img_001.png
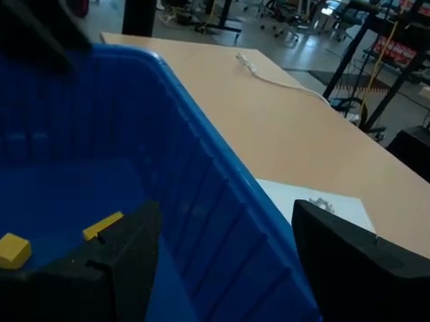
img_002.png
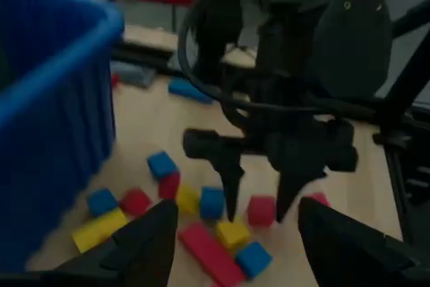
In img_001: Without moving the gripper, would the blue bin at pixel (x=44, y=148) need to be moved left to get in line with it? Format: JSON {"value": false}
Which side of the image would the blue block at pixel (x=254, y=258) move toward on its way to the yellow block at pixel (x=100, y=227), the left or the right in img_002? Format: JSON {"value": "left"}
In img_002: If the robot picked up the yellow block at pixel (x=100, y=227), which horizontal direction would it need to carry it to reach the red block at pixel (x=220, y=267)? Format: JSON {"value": "right"}
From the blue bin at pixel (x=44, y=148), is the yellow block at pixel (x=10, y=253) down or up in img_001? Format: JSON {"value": "down"}
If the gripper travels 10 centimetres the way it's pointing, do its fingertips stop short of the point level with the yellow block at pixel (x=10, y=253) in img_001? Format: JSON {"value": true}
